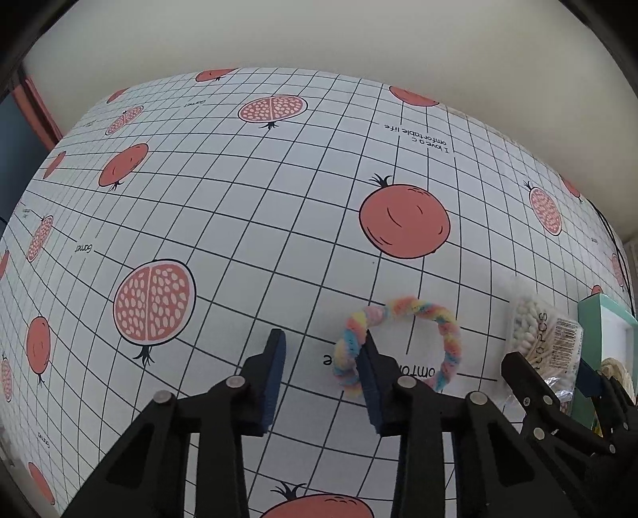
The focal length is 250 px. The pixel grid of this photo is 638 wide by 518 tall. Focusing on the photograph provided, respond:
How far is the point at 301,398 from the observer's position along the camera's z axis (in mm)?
113

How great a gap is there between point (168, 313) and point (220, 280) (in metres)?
0.040

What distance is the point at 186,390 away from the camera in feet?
0.363

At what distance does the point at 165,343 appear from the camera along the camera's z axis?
122 mm

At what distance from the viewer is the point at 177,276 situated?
13.9 cm

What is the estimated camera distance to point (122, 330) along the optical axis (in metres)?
0.121

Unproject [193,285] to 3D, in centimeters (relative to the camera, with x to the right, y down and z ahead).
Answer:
(-7.6, 0.8, 13.7)

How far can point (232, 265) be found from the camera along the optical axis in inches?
5.63

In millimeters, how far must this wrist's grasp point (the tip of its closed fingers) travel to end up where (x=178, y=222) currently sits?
125

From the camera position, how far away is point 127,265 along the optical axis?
0.139 metres

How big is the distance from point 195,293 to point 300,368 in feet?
0.250

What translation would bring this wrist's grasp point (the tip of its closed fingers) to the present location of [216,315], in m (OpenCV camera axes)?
(-0.058, -0.010, 0.000)

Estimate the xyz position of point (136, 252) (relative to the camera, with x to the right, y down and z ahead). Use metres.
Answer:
(-0.133, -0.015, 0.144)

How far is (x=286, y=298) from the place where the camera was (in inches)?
5.35

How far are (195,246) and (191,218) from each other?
25mm

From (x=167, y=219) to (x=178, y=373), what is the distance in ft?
0.365

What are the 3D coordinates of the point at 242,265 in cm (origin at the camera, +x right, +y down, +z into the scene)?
(-4.5, -0.4, 14.3)

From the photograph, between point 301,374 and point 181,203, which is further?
point 181,203

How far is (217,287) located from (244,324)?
0.029 meters

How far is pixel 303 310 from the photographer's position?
13.3 cm

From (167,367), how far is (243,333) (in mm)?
53
